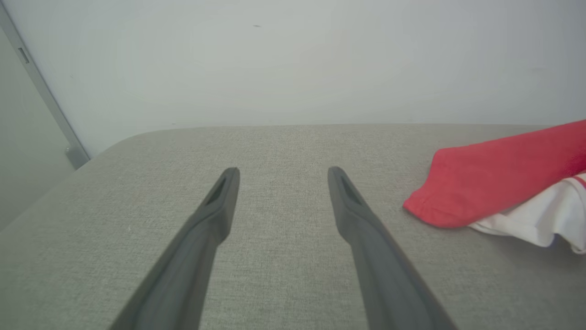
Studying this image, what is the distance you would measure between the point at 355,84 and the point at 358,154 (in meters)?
0.29

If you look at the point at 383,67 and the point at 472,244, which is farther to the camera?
the point at 383,67

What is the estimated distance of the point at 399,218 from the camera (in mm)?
217

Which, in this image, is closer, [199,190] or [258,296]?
[258,296]

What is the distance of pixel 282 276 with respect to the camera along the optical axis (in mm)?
179

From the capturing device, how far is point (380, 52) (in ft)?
1.63

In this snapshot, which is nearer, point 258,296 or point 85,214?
point 258,296

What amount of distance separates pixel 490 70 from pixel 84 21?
3.117 feet

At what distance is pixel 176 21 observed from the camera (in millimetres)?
487

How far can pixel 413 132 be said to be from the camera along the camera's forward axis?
0.37 meters

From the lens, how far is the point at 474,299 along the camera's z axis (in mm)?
157

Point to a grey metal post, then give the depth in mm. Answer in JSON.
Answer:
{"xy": [40, 91], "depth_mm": 566}

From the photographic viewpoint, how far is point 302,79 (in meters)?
0.54

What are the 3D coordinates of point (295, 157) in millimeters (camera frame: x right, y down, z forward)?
(6, -2, 318)

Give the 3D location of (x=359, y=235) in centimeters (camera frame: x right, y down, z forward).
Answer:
(2.2, 2.5, 7.3)

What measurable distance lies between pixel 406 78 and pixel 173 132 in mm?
528

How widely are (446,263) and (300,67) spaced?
469mm

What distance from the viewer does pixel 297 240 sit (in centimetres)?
20.4
